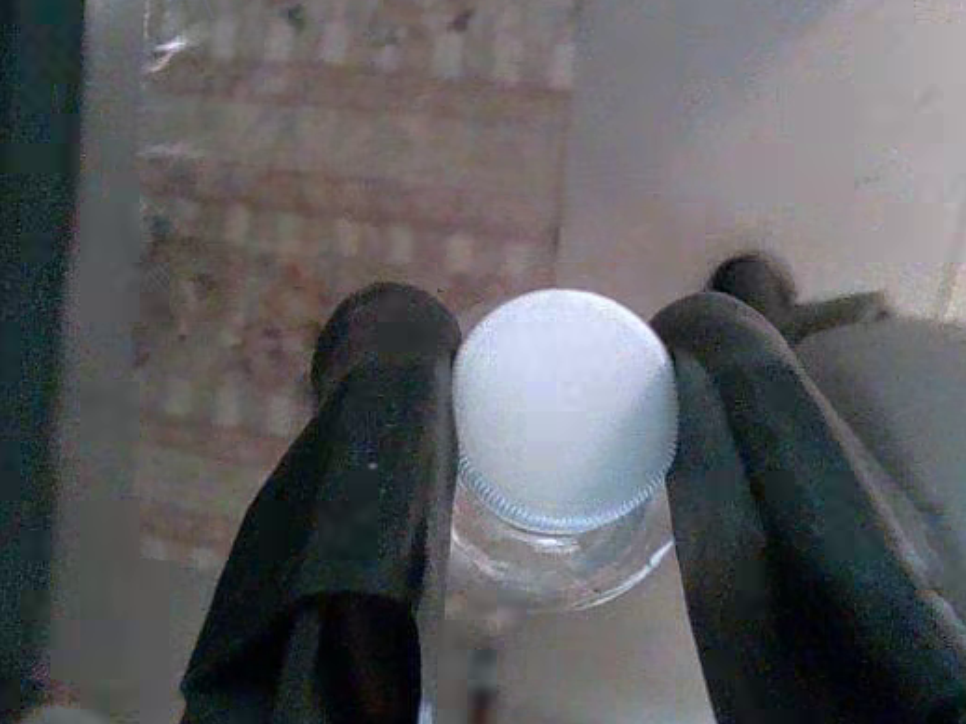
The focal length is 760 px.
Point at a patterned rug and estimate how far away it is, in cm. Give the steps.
Pixel: (358, 69)
Endpoints: (143, 227), (555, 253)
Size in the image = √((555 − 143)² + (253 − 227)²) = 413 px
Physical size ≈ 38.6 cm
Distance = focal length × physical size ÷ size in the image = 760 × 38.6 ÷ 413 = 71.0 cm
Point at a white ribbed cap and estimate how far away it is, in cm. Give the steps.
Pixel: (564, 376)
Endpoints: (565, 291), (565, 531)
Size in the image = 531 − 291 = 240 px
Physical size ≈ 2.8 cm
Distance = focal length × physical size ÷ size in the image = 760 × 2.8 ÷ 240 = 8.9 cm
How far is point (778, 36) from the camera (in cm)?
60.3
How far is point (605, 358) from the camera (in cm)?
8.9
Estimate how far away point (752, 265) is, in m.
0.621
